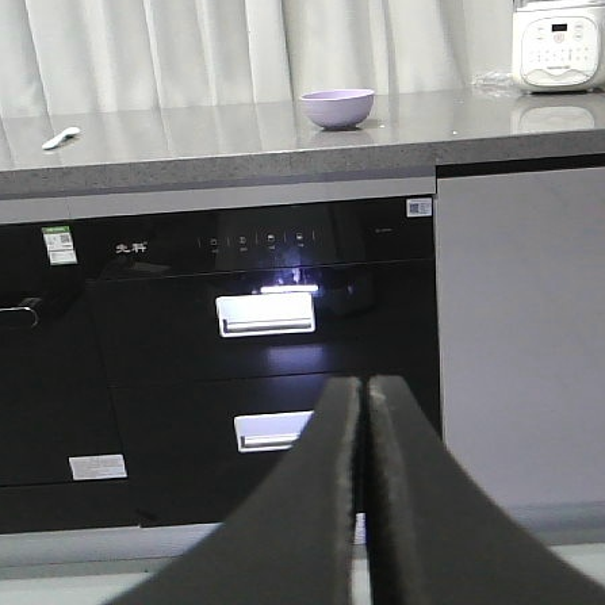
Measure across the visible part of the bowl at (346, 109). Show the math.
Real size ≈ 11.5 cm
Opposite edges: (303, 109), (370, 109)
Size in pixels = 370 - 303 = 67 px
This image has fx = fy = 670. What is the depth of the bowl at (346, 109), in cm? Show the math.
Distance = focal length * real size / size in pixels = 670 * 11.5 / 67 = 115.0 cm
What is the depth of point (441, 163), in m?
1.05
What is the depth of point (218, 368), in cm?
119.9
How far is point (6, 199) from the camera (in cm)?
108.0
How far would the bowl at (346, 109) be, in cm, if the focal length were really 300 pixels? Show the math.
Distance = focal length * real size / size in pixels = 300 * 11.5 / 67 = 51.5 cm
